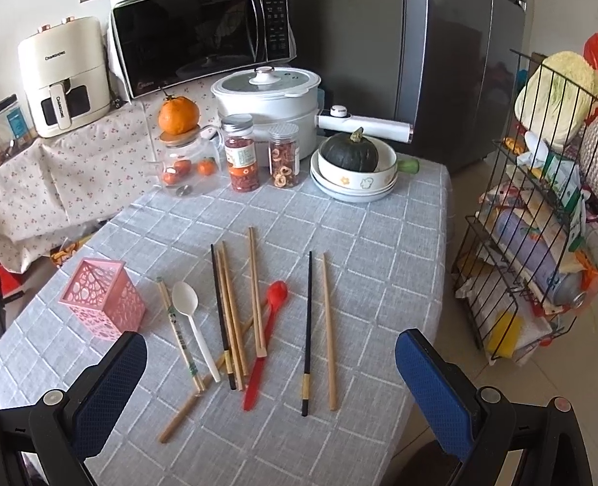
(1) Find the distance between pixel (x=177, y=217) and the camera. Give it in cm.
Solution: The depth is 53.2 cm.
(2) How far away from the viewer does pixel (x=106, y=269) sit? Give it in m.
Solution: About 0.335 m.
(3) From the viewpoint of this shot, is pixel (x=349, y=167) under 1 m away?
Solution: Yes
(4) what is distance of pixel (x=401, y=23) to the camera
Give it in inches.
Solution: Roughly 22.5 in from the viewpoint.
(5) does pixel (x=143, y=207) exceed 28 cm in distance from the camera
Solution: Yes
